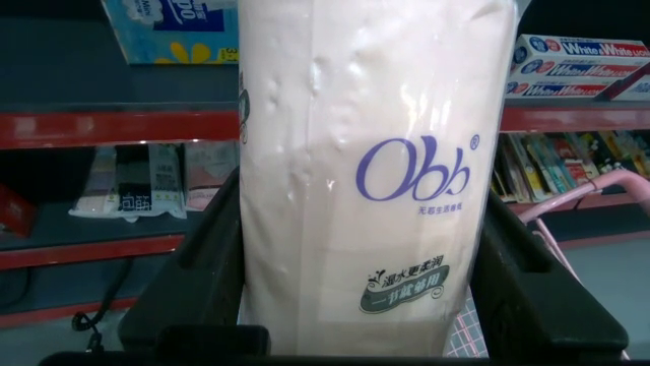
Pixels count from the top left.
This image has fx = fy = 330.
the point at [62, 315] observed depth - 97.0 cm
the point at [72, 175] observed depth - 71.5 cm
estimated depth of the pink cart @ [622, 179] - 51.4 cm
